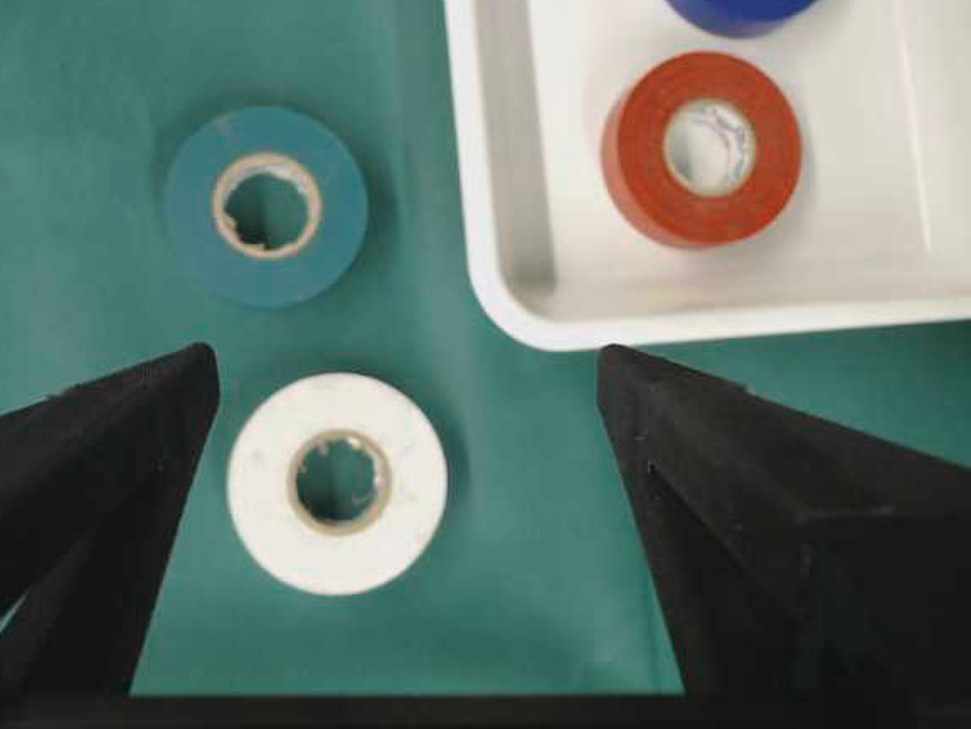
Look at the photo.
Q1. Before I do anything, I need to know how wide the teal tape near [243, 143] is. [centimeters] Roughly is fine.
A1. Something like 7 centimeters.

